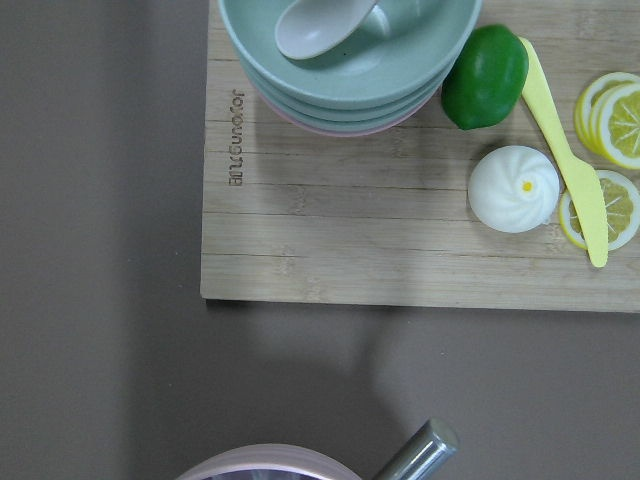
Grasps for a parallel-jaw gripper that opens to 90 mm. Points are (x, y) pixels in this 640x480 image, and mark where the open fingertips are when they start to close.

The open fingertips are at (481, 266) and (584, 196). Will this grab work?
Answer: No

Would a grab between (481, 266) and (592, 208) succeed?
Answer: No

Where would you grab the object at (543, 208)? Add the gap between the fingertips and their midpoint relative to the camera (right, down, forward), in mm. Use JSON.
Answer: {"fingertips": [[494, 134], [517, 247]], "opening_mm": 81, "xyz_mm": [131, -34, 327]}

